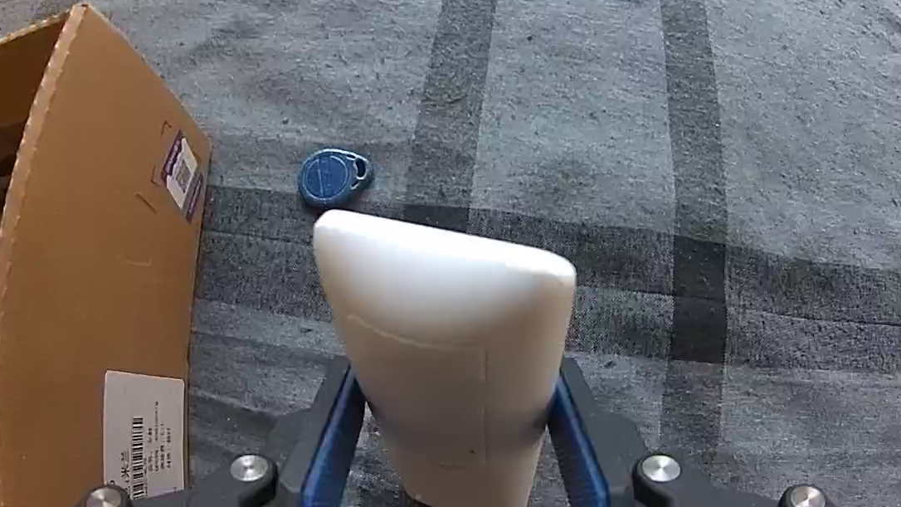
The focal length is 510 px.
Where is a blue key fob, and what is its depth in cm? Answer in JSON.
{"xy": [333, 175], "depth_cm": 21.8}
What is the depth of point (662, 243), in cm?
20.9
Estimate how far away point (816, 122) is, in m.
0.22
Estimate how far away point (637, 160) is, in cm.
21.9
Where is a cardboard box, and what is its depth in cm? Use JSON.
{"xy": [90, 253], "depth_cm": 13.1}
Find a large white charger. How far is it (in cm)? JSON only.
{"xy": [449, 324], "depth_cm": 7.9}
